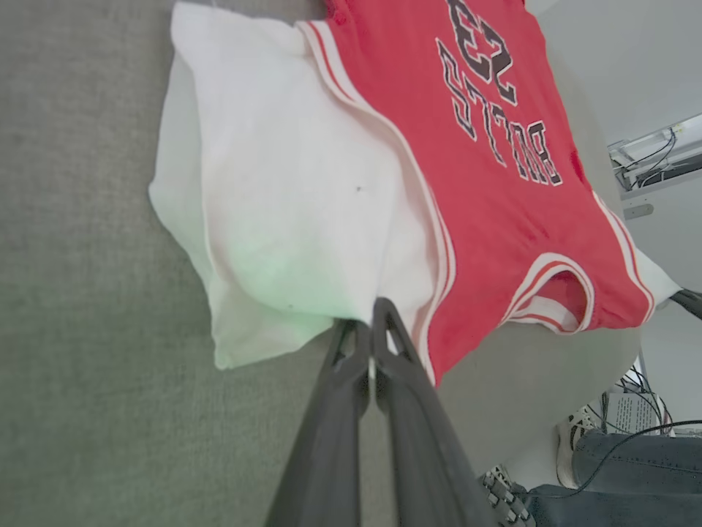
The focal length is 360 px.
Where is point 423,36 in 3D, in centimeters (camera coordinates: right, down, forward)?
(4.5, -14.3, 21.9)

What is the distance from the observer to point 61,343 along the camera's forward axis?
117 millimetres

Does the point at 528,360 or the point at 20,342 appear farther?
the point at 528,360

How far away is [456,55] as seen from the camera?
0.25 meters

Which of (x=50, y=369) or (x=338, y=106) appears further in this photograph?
(x=338, y=106)

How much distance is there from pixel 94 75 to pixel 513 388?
0.996ft

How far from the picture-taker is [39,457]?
0.373 feet

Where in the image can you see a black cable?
[667,424]

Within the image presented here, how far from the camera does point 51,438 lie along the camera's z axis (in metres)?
0.12

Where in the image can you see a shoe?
[575, 438]

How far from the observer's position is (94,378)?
0.401 ft

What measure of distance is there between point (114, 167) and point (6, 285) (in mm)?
49

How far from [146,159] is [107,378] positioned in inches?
3.05

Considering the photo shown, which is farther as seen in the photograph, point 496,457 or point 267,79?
point 496,457

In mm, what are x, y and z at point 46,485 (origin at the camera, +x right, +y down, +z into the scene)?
(-95, 70, 114)

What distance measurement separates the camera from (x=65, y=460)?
0.385ft

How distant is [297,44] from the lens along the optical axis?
0.16 m

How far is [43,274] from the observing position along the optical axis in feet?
0.38

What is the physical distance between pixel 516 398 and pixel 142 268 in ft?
0.86
